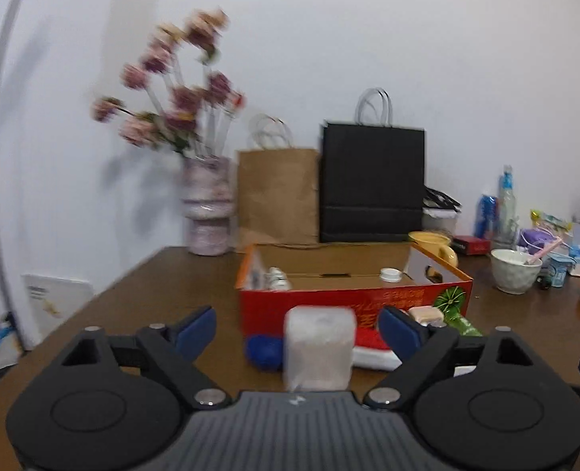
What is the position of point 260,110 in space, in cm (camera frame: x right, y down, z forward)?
(-8.1, -33.3, 74.4)

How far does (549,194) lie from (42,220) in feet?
6.104

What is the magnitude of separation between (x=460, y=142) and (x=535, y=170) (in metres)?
0.343

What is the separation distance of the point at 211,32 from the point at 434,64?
2.086ft

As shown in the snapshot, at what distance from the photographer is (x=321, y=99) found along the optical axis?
0.734 m

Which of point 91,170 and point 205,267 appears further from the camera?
point 91,170

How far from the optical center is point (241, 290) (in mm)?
355

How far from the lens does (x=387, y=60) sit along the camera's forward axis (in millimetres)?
701

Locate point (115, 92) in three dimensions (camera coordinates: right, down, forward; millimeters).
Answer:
(-541, -440, 729)

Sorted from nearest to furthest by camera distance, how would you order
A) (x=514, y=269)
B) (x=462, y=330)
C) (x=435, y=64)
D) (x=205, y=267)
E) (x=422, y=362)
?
(x=422, y=362)
(x=462, y=330)
(x=514, y=269)
(x=205, y=267)
(x=435, y=64)

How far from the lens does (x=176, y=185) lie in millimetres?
796

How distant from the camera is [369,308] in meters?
0.365

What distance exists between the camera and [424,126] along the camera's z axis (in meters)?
0.742

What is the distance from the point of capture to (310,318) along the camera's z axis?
0.881 feet

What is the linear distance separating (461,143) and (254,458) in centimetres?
92.6

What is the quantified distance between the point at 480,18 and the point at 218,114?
36.21 inches

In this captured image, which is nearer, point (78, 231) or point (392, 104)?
point (392, 104)

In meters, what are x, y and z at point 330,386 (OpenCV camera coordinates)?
(0.040, 0.150, 0.268)

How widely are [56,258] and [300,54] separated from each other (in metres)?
1.079

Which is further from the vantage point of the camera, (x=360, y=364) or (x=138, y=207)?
(x=138, y=207)

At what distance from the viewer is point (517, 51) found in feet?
2.141

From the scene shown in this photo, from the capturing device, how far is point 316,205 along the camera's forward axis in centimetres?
72.0

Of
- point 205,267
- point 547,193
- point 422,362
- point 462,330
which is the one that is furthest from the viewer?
point 547,193
